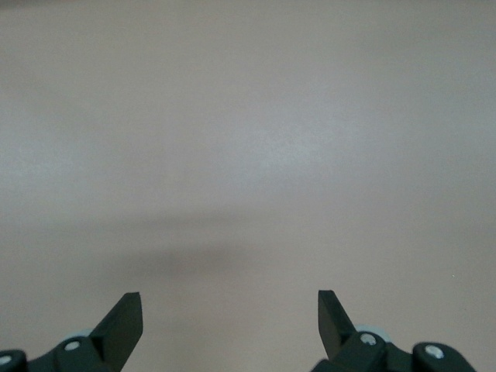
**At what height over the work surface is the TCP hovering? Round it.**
44 cm

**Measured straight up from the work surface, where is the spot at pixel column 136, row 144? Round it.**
0 cm

